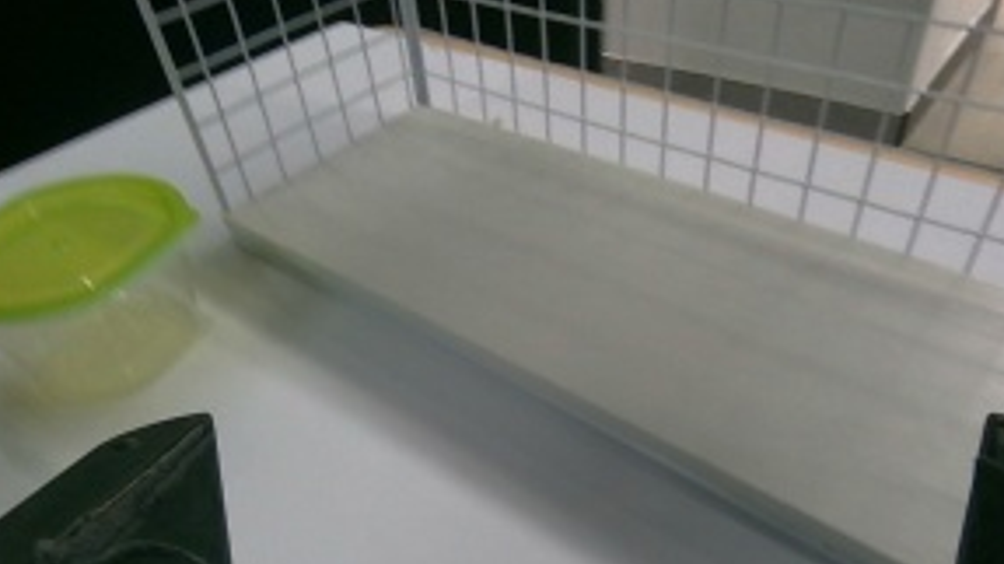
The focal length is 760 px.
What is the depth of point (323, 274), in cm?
36.6
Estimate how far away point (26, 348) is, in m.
0.302
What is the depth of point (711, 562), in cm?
25.3
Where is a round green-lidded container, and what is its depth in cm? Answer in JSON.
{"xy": [75, 250], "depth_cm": 31.5}
